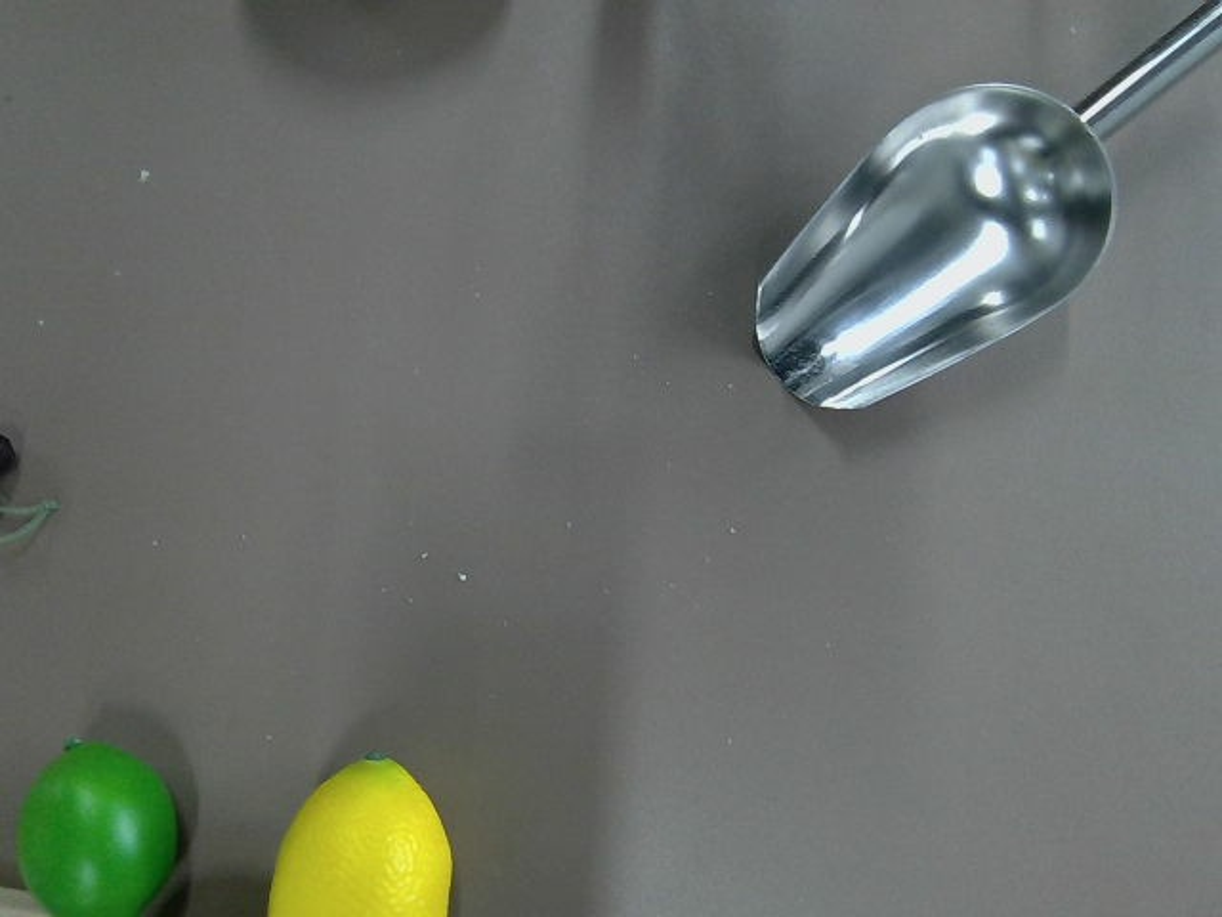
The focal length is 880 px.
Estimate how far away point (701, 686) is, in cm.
37.0
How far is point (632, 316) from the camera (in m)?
0.393
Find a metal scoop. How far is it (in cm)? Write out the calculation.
Location: (974, 218)
Edges: (948, 96), (1057, 300)
Apparent size = √((1057 − 948)² + (300 − 96)²) = 231 px
Real size ≈ 9.2 cm
Distance = focal length × real size / apparent size = 880 × 9.2 / 231 = 35.0 cm
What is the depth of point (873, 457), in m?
0.377
